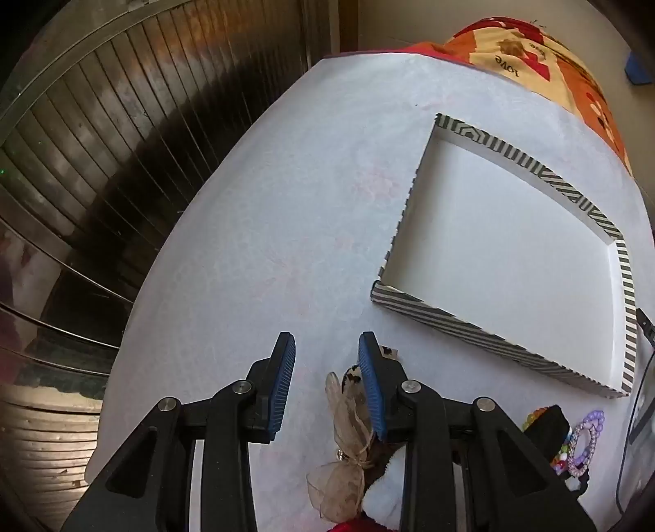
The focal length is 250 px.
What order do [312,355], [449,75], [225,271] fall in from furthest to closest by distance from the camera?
[449,75] → [225,271] → [312,355]

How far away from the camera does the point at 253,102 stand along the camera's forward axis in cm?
37.2

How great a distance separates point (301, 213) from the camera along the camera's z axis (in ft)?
0.685

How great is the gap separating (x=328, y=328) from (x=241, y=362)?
0.067 m

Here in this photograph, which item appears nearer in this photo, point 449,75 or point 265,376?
point 265,376

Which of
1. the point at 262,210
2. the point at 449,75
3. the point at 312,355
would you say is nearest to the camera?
the point at 312,355

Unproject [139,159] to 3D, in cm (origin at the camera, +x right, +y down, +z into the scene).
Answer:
(-23.2, -14.2, 22.3)

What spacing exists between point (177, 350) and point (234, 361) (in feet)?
0.166

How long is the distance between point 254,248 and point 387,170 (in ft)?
0.481

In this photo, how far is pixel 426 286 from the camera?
17.9 cm

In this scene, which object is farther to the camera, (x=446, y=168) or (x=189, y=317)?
(x=446, y=168)

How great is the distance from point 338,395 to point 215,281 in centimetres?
13.0

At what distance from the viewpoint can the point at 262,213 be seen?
0.210m

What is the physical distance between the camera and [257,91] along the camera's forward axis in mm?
365

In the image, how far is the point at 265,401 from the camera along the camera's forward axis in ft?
0.235

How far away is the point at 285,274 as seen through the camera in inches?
7.38

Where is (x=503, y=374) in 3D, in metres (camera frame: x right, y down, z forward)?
(0.136, 0.077, 0.149)

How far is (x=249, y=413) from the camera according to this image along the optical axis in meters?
0.069

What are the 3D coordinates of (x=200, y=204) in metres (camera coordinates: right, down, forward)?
(-0.123, -0.068, 0.217)

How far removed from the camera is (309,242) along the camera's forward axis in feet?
0.649

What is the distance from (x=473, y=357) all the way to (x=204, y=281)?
217 mm

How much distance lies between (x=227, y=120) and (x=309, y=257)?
32.3 centimetres

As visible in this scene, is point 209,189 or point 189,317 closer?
point 189,317
